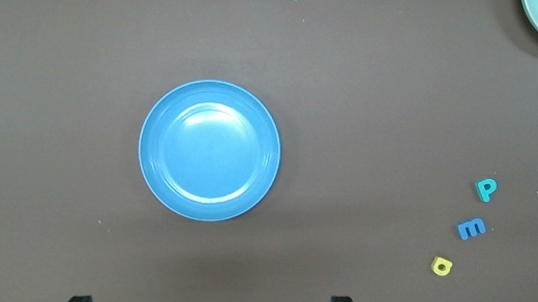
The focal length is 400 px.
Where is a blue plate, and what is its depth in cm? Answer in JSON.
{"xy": [211, 150], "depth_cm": 57.7}
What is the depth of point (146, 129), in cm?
55.9
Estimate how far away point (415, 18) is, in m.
0.565
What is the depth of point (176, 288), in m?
0.596
